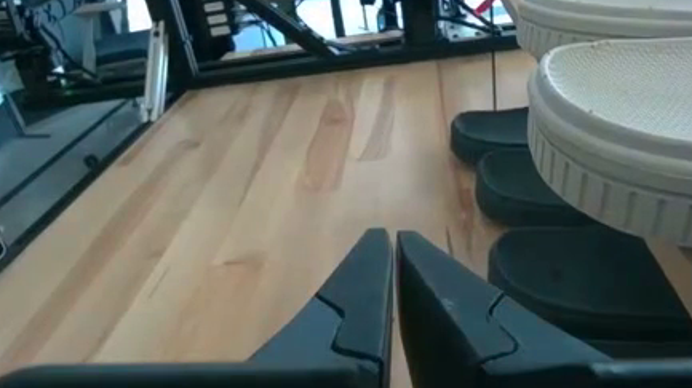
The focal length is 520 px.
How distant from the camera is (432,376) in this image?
3.13 inches

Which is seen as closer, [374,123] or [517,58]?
[374,123]

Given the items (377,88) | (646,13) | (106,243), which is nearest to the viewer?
(646,13)

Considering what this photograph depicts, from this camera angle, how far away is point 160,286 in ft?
1.261

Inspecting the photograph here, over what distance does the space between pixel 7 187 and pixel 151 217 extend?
2.650m

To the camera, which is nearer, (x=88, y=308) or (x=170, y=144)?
(x=88, y=308)

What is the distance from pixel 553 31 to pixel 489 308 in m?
0.153

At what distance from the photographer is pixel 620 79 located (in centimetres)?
13.0

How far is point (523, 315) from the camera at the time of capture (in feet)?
0.232

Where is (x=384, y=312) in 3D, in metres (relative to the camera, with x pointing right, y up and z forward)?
(0.005, -0.016, 0.071)

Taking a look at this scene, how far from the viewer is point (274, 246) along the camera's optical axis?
1.324 feet

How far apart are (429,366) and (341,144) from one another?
1.516 feet

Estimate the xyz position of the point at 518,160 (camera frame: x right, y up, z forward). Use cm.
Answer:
(12.9, 2.5, 38.6)

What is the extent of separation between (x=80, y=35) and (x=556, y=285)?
0.935 meters

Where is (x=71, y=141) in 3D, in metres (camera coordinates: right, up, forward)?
(-1.614, 0.312, 3.069)

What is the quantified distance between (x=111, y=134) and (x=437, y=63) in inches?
17.44

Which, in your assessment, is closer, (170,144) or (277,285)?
(277,285)

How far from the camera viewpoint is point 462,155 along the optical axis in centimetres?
44.8

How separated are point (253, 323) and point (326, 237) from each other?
94 millimetres

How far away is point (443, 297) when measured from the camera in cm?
7.5

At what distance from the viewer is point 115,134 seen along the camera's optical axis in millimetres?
676

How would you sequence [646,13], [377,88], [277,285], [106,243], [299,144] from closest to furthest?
[646,13], [277,285], [106,243], [299,144], [377,88]

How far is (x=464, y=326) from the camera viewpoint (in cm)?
6.7
